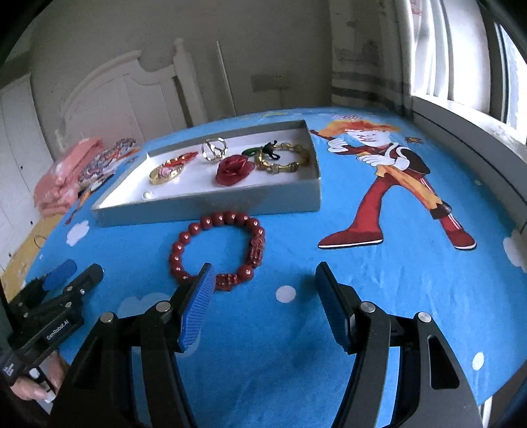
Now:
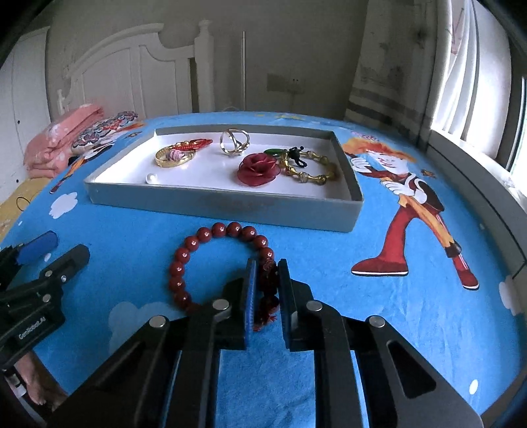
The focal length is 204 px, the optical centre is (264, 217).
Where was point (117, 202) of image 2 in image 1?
[121, 221]
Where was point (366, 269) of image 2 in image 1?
[335, 242]
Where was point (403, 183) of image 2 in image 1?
[384, 154]
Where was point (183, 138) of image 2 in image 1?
[172, 155]
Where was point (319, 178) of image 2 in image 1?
[290, 166]
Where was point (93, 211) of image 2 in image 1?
[103, 232]
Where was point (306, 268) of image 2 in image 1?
[275, 249]
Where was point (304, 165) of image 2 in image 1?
[277, 157]
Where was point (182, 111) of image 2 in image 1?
[176, 129]
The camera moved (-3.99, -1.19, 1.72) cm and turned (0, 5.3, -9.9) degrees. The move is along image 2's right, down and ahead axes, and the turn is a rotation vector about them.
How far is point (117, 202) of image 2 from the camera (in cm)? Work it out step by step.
Same point in image 1: (121, 221)
Lens distortion: too large to triangulate
Estimated depth ≈ 17.6 cm
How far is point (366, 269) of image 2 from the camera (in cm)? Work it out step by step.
Same point in image 1: (335, 242)
Lens distortion: too large to triangulate
Estimated depth ≈ 13.3 cm
